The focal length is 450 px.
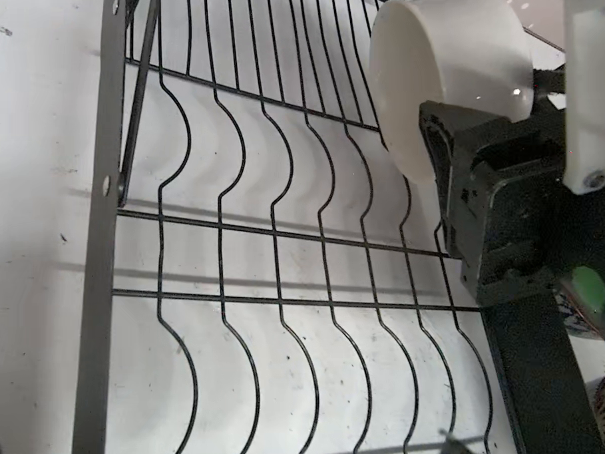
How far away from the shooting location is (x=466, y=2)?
0.830 ft

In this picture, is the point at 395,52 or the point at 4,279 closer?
the point at 4,279

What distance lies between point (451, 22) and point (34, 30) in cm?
23.2

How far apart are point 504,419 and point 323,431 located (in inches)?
6.39

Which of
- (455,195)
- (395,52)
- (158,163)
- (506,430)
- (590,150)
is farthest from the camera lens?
(506,430)

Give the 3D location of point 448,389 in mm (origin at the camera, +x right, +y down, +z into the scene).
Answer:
(93, 101, 332)

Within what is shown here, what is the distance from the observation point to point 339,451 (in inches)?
10.27

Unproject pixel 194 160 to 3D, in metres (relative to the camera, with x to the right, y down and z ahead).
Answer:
(-0.067, -0.038, 0.267)

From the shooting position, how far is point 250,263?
26.1 centimetres

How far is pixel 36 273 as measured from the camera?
19.7 cm

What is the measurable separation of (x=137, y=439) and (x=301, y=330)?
4.12 inches

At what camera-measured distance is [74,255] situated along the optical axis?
0.21m

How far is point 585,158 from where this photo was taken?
171 mm

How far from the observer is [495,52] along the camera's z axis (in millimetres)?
249

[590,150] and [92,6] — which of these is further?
[92,6]

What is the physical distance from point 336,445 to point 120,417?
12.1 cm

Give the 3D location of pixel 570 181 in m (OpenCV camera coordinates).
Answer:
(0.090, -0.015, 0.176)

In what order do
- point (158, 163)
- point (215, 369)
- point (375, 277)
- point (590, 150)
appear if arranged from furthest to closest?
point (375, 277), point (158, 163), point (215, 369), point (590, 150)

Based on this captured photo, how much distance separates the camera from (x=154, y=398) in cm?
21.2

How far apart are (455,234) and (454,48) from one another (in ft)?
0.30

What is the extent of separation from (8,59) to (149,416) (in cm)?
19.3

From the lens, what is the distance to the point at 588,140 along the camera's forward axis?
169 mm
